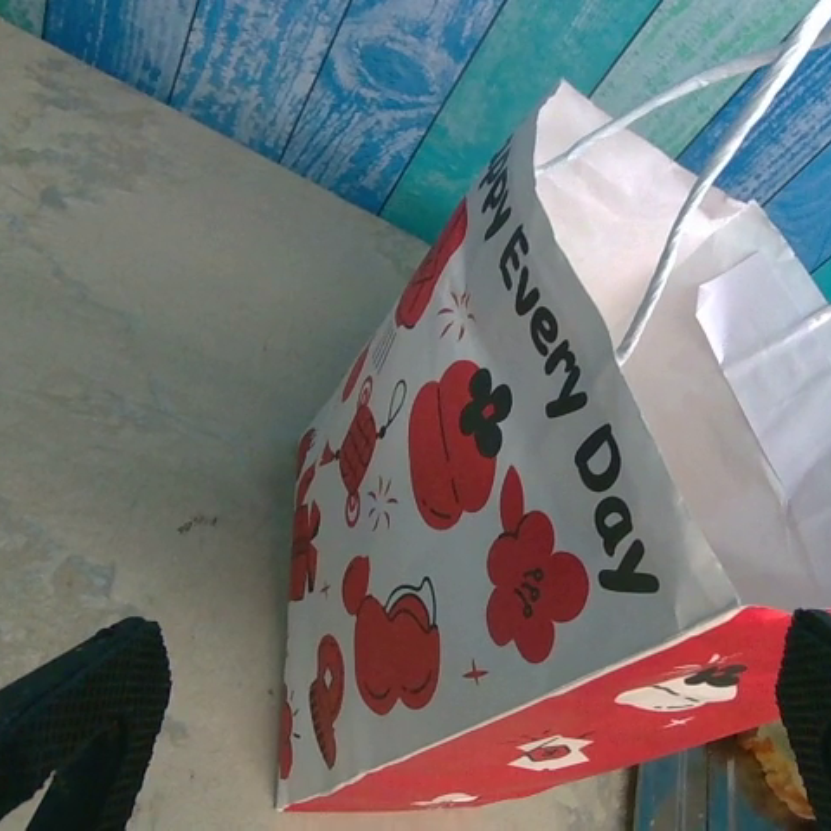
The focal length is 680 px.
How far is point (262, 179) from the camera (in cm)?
54.0
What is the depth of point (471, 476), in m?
0.214
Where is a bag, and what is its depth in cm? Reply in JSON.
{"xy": [560, 546], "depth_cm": 17.7}
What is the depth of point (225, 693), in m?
0.321
